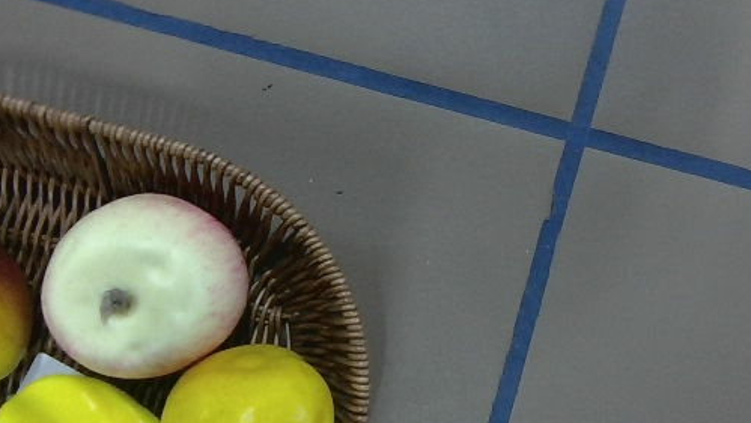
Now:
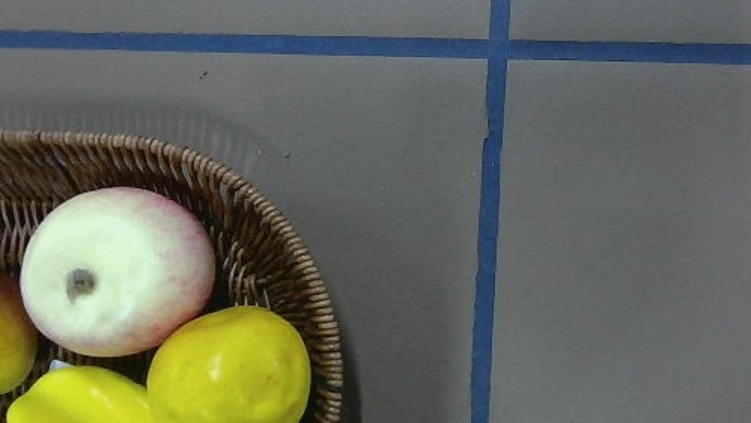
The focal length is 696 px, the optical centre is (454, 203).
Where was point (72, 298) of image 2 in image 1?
[105, 318]
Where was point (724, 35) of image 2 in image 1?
out of view
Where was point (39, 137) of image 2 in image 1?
[88, 125]
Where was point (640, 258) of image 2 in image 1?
[670, 369]
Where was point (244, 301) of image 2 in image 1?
[264, 332]
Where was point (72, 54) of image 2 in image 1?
[126, 30]
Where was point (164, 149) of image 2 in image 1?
[225, 169]
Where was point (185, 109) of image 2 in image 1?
[240, 117]
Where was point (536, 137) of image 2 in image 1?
[596, 230]
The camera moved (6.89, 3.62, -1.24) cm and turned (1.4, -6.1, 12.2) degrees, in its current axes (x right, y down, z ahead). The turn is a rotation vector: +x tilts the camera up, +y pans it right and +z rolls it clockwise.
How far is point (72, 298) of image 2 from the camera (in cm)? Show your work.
Match in image 1: (105, 318)
Lens distortion: small
Without the rotation = (105, 318) rotated by (-1.4, 6.1, -12.2) degrees = (223, 391)
Disparity in x = 223 − 72 = 151 px
Pixels from centre = 223 − 454 = -231 px
Depth = (focal length × move right − pixels from centre × move ahead) ÷ disparity = (696 × 6.89 − (-231) × (-1.24)) ÷ 151 = (4795.44 − 286.44) ÷ 151 = 4509 ÷ 151 = 29.9 cm
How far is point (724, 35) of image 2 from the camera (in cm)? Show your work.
Match in image 1: out of view, so can't triangulate
Depth ≈ 34.4 cm
